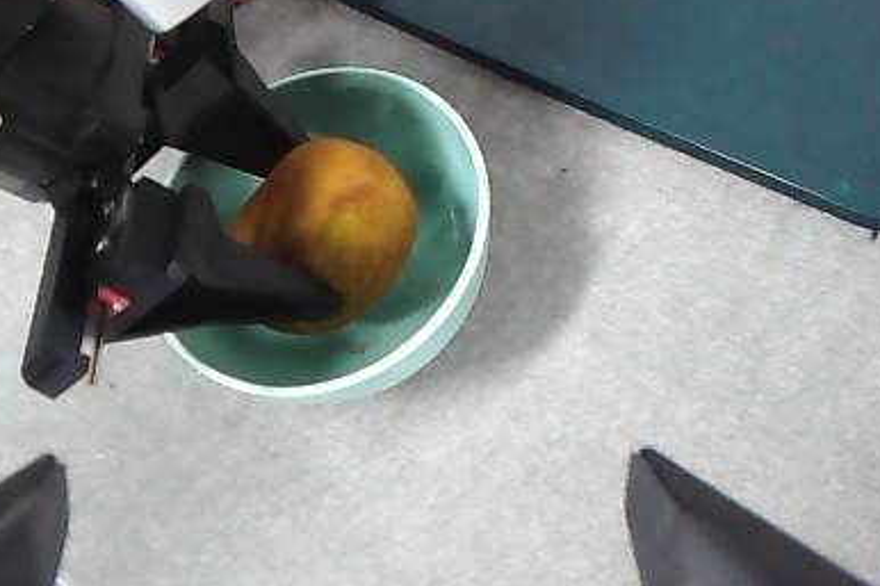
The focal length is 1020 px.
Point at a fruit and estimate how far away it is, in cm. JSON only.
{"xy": [331, 224], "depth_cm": 31.4}
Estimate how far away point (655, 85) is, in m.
0.376
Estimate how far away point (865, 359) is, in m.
0.320
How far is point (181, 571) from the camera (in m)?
0.357
